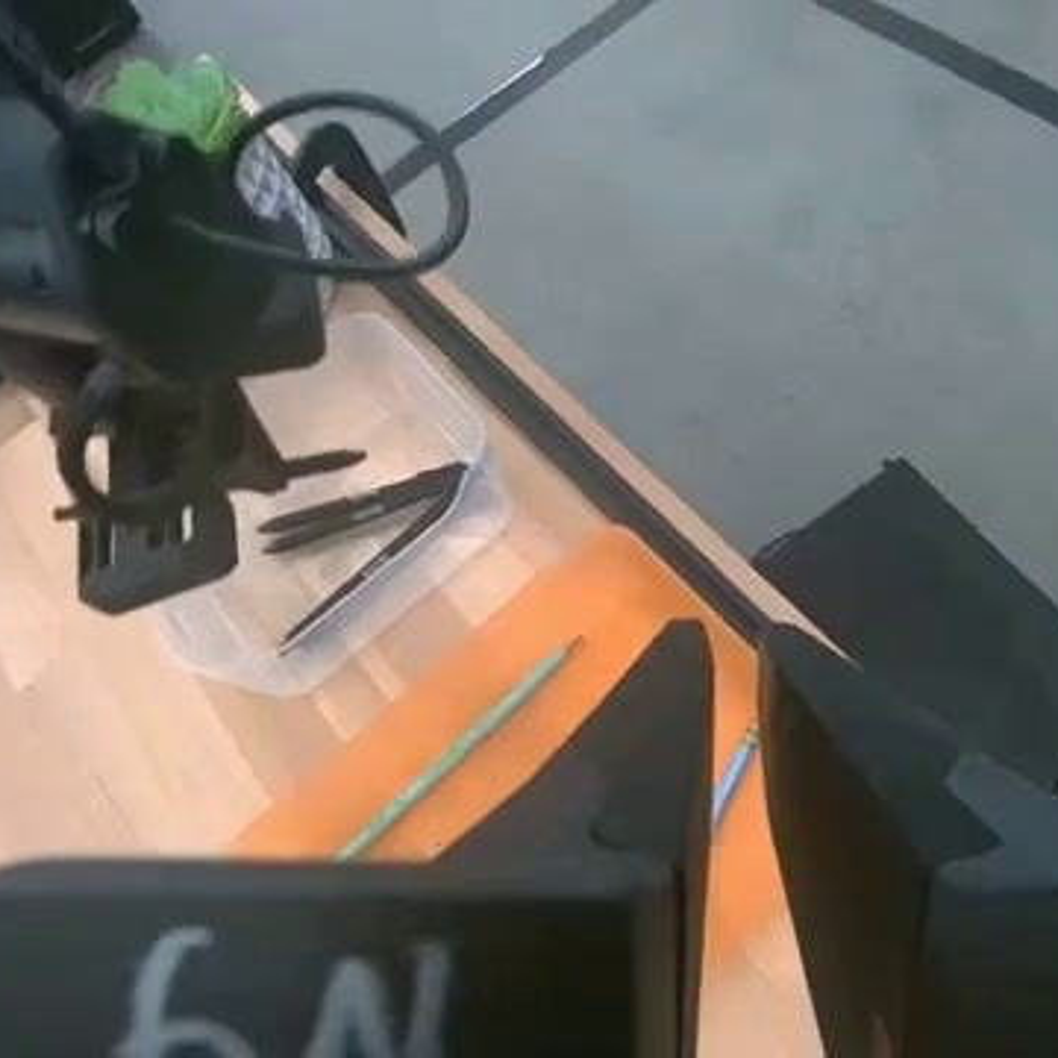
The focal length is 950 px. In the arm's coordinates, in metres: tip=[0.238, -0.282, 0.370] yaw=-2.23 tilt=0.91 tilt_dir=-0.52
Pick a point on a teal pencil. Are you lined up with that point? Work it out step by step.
Teal pencil: at (515, 700)
Where the gripper would land if it went straight down: (786, 981)
Gap right in the picture ≈ -0.132 m
Gap up in the picture ≈ 0.137 m
Picture right, in the arm's axes = (cos(yaw), sin(yaw)) = (cos(-2.23), sin(-2.23)) = (-0.612, -0.790)
Picture up, in the arm's axes = (-sin(yaw), cos(yaw)) = (0.790, -0.612)
Move = gap right × picture right + gap up × picture up = -0.132 × (-0.612, -0.790) + 0.137 × (0.790, -0.612) = (0.189, 0.020) m
New position = tip + move = (0.238, -0.282) + (0.189, 0.020) = (0.427, -0.262) m
Length of the move = √(0.189² + 0.020²) = 0.190 m
Lined up (within 0.02 m)? 0.190 ≥ 0.02, so no
